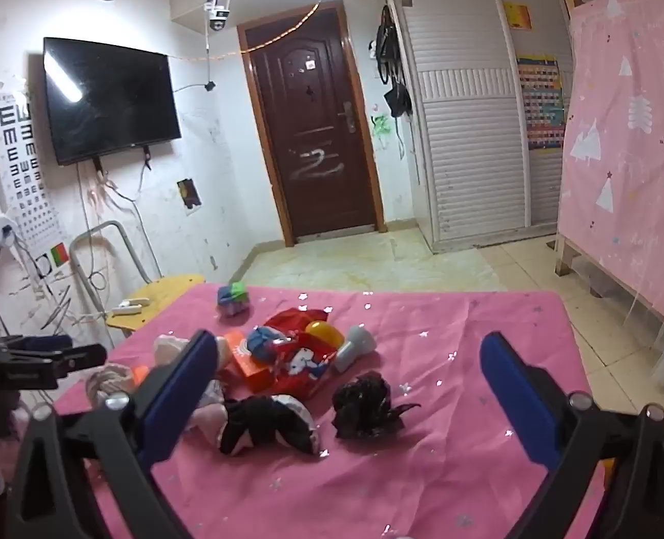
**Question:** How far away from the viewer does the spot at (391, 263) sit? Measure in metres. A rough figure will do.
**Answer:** 2.16 m or so.

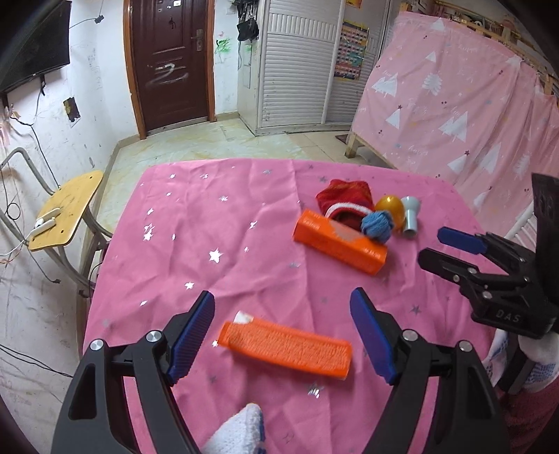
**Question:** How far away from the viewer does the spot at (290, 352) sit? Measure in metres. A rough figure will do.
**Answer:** 0.13 m or so.

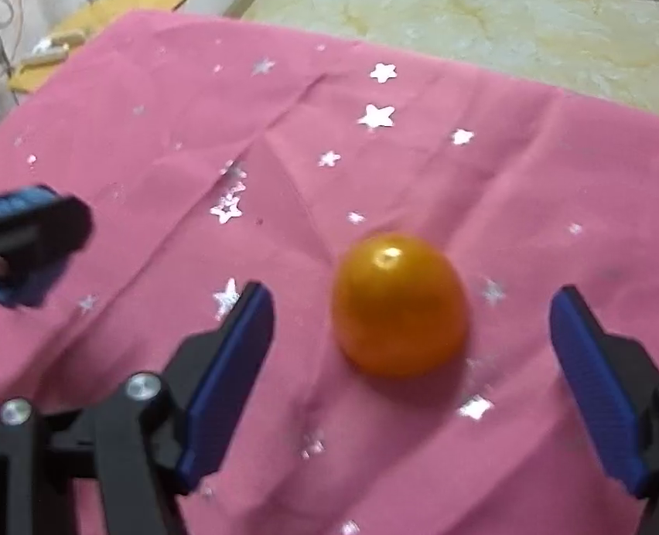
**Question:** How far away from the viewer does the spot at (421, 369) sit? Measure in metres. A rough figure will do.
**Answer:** 0.13 m or so.

